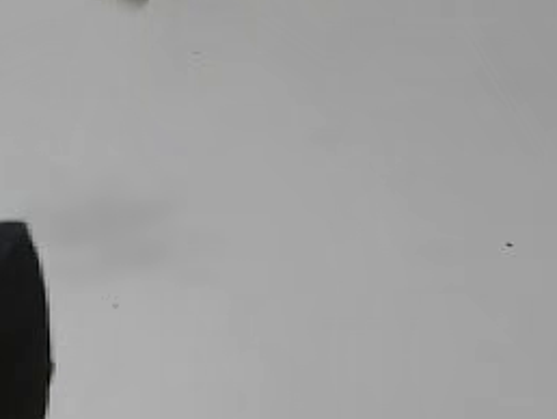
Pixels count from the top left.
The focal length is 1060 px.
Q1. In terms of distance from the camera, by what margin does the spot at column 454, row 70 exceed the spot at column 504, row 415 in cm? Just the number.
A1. 7.5

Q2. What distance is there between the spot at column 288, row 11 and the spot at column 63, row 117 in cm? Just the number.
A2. 10.0

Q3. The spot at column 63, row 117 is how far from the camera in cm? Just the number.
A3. 39.9

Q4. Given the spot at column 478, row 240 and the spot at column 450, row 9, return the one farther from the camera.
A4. spot at column 450, row 9

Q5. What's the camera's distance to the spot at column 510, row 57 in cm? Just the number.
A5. 41.7

